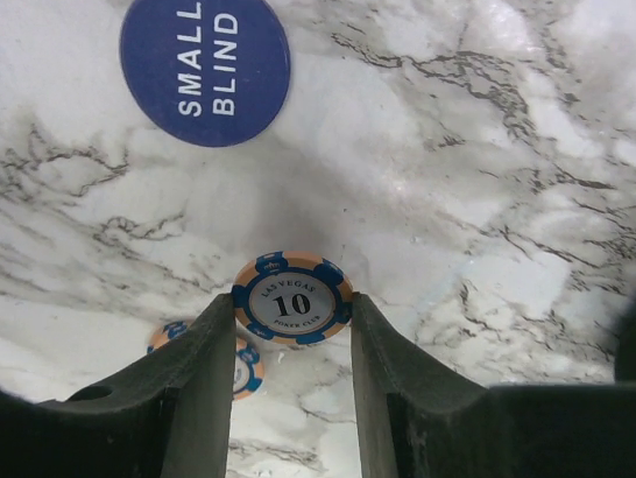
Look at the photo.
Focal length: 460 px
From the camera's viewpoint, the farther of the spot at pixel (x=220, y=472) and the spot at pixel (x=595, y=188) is the spot at pixel (x=595, y=188).
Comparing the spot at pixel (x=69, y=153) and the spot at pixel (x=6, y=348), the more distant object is the spot at pixel (x=6, y=348).
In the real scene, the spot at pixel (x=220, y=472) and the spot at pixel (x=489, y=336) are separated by 12.8 centimeters, point to point.
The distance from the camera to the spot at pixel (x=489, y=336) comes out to 19.0 centimeters.
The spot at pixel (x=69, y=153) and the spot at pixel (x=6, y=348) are 10.6 centimeters apart.
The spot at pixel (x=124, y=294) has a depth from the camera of 17.9 centimeters.
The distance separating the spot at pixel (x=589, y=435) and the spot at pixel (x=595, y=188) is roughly 14.5 centimeters.
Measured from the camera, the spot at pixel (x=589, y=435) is 3.1 centimeters away.
